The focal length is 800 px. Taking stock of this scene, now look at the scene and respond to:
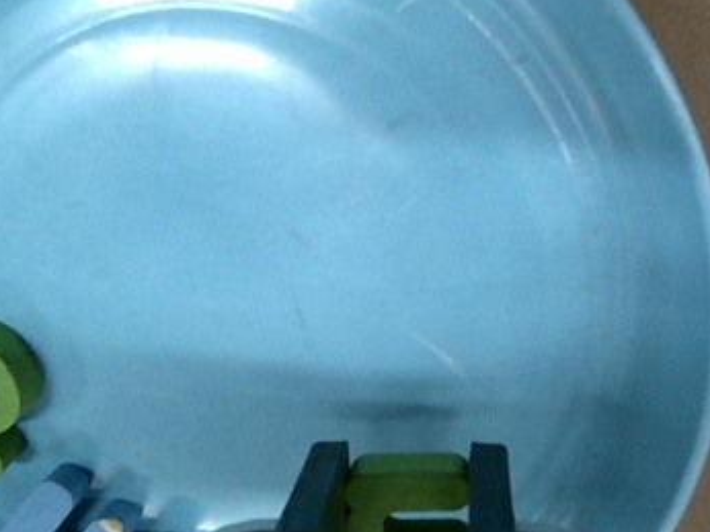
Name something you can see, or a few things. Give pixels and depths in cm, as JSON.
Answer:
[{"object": "plate", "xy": [304, 126], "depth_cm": 15.6}, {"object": "green letter", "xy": [407, 528], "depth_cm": 15.7}, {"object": "blue letter", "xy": [70, 514], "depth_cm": 18.8}]

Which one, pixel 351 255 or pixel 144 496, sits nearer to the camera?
pixel 351 255

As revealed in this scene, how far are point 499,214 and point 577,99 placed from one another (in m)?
0.028

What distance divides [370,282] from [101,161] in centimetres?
5.9

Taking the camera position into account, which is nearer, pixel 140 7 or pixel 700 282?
pixel 700 282

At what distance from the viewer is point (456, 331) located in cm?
16.5

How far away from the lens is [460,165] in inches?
6.02

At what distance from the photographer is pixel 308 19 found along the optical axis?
0.487ft

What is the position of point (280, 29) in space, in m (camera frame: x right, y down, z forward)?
(-0.014, -0.045, 0.150)

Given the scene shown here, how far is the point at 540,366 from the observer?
0.163 m

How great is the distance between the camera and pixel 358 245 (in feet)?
0.532

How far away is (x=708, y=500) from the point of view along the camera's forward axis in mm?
174

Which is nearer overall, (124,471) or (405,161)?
(405,161)

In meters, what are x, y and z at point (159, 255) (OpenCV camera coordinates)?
(-0.040, -0.002, 0.170)

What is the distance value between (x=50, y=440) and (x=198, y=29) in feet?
0.323

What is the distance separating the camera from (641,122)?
129mm

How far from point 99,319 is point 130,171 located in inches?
1.33

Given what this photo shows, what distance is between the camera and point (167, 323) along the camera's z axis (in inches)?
6.88
